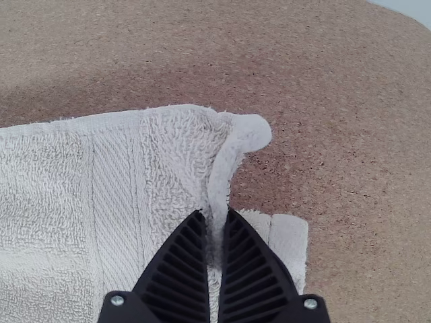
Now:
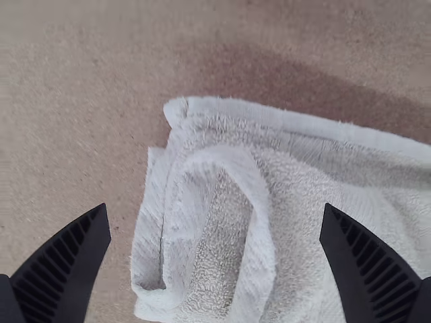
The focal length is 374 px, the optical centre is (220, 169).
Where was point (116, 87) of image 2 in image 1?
out of view
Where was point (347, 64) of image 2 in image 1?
[82, 64]
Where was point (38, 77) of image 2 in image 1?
out of view
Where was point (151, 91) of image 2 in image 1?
out of view
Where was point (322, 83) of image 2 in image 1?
[53, 90]
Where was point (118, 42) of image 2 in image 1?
out of view
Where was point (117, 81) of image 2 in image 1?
out of view
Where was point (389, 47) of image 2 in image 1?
[139, 31]
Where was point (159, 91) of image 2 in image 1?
out of view
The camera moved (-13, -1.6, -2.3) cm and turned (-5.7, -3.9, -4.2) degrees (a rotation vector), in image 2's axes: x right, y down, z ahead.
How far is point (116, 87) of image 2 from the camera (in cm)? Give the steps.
Match in image 1: out of view, so can't triangulate
Depth ≈ 20.2 cm
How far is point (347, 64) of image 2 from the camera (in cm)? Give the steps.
Match in image 1: (82, 64)
Lens distortion: too large to triangulate
Depth ≈ 19.7 cm
